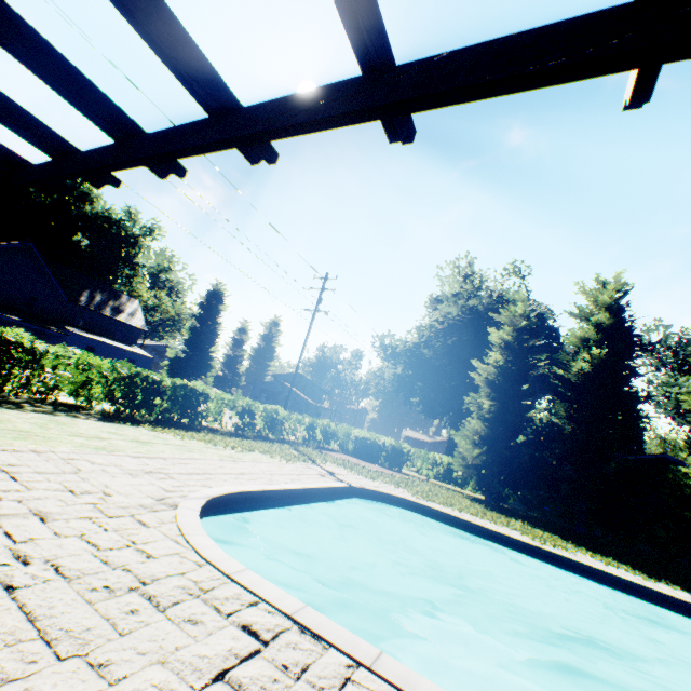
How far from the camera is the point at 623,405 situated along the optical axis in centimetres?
1692

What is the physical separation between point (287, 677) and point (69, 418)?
10063 mm

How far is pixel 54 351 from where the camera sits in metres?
10.7

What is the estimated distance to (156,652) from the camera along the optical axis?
2445mm

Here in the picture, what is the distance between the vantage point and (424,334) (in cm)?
3547

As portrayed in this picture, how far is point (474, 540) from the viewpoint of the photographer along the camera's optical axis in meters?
11.3

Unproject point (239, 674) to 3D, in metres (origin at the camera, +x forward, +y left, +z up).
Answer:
(2.47, 0.76, -2.35)

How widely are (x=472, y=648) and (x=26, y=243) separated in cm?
5001

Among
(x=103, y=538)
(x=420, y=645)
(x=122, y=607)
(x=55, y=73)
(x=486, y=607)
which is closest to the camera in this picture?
(x=55, y=73)

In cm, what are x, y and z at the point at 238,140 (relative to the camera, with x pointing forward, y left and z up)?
(146, 45, 86)

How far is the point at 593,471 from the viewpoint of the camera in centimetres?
1778

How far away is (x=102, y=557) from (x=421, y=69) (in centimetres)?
459

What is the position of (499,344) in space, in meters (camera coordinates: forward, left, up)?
(21.19, -9.44, 0.03)

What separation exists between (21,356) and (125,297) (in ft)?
155

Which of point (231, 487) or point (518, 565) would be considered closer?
point (231, 487)

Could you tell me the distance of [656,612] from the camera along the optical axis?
9.10 metres

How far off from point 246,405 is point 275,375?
59405mm

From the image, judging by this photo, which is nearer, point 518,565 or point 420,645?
point 420,645

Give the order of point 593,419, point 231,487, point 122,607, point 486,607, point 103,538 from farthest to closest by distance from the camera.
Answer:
1. point 593,419
2. point 486,607
3. point 231,487
4. point 103,538
5. point 122,607

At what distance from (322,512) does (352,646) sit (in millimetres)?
7654

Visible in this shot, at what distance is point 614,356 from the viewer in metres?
18.1

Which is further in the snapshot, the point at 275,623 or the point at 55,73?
the point at 275,623

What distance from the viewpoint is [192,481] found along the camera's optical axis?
22.8 feet
